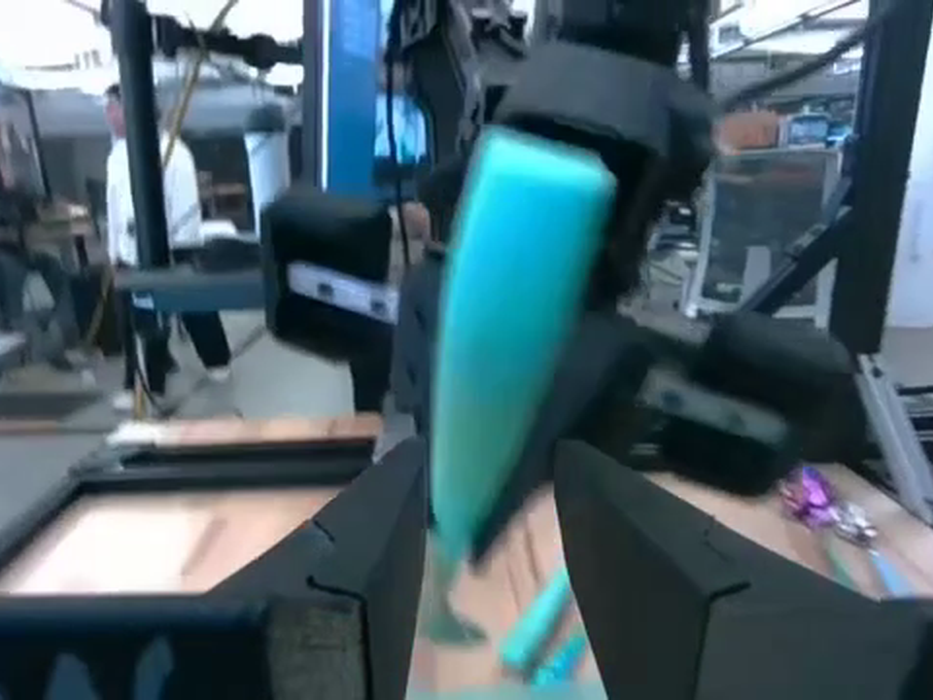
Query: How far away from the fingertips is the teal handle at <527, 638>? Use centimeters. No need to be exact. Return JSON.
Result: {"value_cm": 31}
